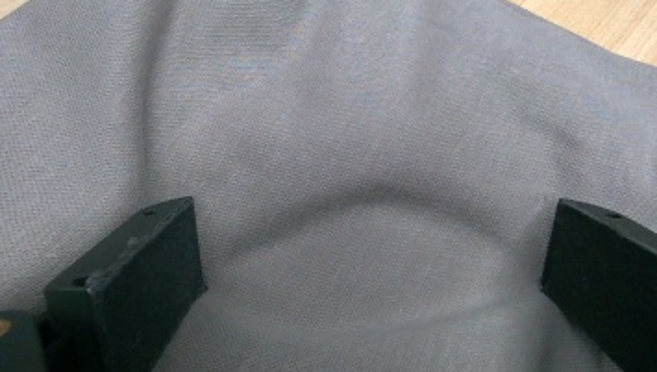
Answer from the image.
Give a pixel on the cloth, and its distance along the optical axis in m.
(343, 108), 0.13 meters

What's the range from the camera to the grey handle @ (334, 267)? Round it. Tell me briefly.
I don't see a grey handle.

